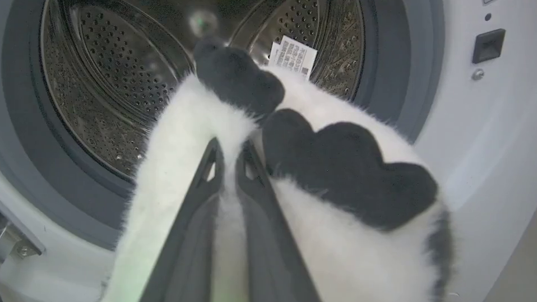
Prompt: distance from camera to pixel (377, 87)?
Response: About 0.251 m

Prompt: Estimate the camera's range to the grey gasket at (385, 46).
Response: About 0.223 m

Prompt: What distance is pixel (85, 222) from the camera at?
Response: About 0.226 m

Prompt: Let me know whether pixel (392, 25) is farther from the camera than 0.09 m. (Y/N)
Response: Y

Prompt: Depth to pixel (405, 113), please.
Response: About 0.228 m

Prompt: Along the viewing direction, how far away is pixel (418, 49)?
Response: About 0.196 m

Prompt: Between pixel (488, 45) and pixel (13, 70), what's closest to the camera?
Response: Pixel (13, 70)

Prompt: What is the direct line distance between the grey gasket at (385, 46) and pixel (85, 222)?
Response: About 0.293 m

